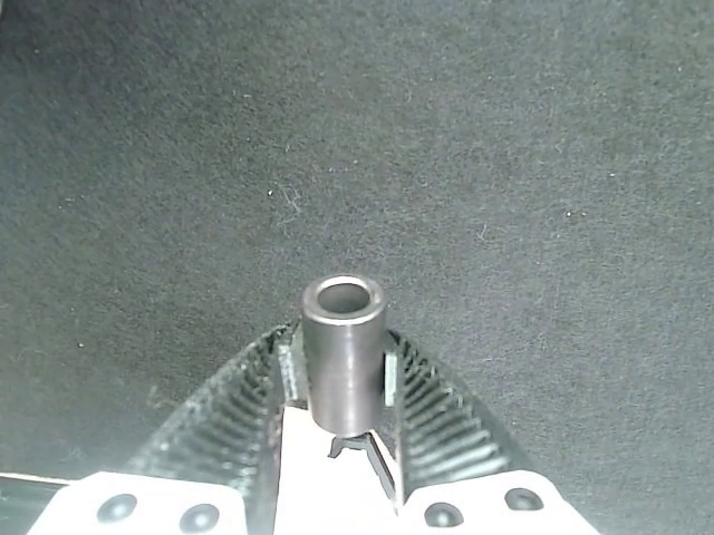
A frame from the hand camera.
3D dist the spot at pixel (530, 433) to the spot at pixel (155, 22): 220 mm
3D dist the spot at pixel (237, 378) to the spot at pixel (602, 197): 150 mm
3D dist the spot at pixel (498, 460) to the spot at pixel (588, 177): 132 mm
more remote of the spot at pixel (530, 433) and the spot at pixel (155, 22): The spot at pixel (530, 433)
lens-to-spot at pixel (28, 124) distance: 173 mm
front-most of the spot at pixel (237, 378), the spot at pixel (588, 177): The spot at pixel (237, 378)
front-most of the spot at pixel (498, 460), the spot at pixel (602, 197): The spot at pixel (498, 460)
